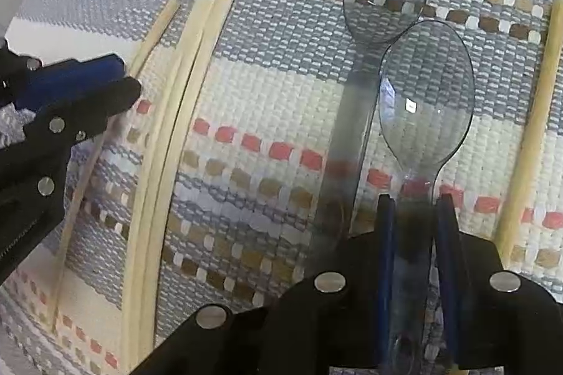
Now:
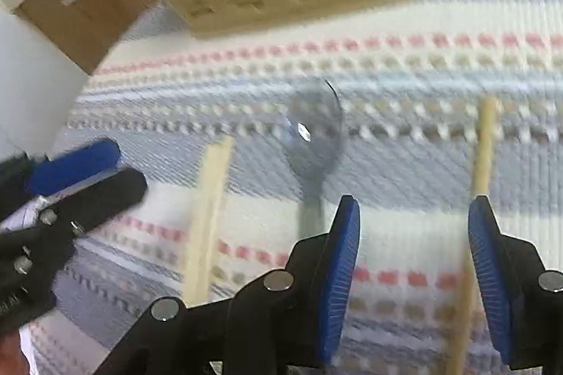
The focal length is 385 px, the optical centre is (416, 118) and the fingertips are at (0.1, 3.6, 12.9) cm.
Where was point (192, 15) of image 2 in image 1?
out of view
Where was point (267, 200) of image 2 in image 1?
[268, 71]
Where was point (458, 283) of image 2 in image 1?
[499, 208]
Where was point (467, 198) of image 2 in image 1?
[524, 107]
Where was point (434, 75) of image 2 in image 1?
out of view
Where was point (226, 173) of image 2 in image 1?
[217, 32]
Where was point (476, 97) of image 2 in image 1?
out of view
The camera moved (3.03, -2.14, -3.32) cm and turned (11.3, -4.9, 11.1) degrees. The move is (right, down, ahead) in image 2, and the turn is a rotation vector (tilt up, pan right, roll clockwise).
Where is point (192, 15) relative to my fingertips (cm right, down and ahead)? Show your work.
Same point in image 1: out of view, so can't triangulate
Estimated depth ≈ 23.4 cm
Right of the camera ≈ -16.0 cm
Down from the camera ≈ -7.4 cm
From the fingertips = (right, down, depth) - fingertips = (-16.0, -7.4, 23.4) - (0.1, 3.6, 12.9) = (-16.1, -11.0, 10.5) cm
Between the fingers? no
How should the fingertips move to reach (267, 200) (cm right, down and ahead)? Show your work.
Same point in image 1: (268, 71)
Lens distortion: too large to triangulate
Estimated depth ≈ 18.5 cm
Right of the camera ≈ -7.7 cm
Down from the camera ≈ 4.3 cm
From the fingertips = (right, down, depth) - fingertips = (-7.7, 4.3, 18.5) - (0.1, 3.6, 12.9) = (-7.8, 0.7, 5.6) cm
Between the fingers? no
